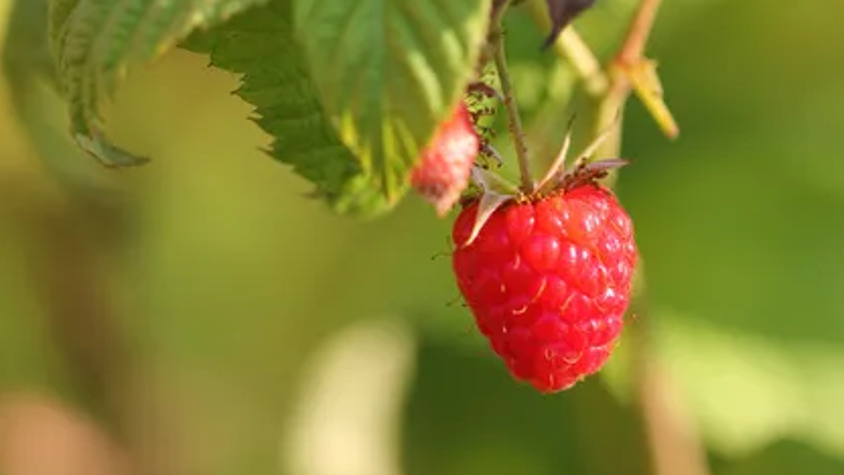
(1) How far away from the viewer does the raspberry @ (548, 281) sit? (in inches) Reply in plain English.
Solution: The depth of the raspberry @ (548, 281) is 10.0 in.
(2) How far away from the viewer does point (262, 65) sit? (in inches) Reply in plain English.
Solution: The depth of point (262, 65) is 10.5 in.
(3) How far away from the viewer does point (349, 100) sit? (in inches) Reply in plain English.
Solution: The depth of point (349, 100) is 9.1 in.
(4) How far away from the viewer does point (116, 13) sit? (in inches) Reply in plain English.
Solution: The depth of point (116, 13) is 9.5 in.
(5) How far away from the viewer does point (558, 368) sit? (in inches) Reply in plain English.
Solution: The depth of point (558, 368) is 10.1 in.
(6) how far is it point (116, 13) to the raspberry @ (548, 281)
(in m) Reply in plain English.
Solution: The raspberry @ (548, 281) lies at a distance from point (116, 13) of about 0.053 m.
